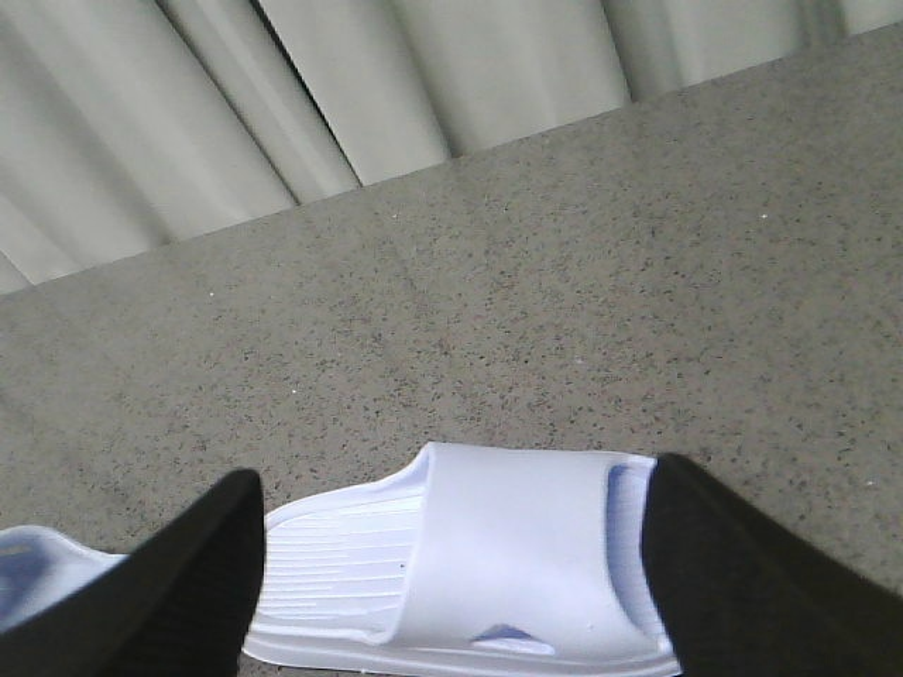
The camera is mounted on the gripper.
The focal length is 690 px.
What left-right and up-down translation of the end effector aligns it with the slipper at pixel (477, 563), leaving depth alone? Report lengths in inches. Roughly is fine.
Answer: Right: 0 in / down: 4 in
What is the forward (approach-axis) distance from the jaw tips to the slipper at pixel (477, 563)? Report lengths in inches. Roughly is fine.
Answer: ~5 in
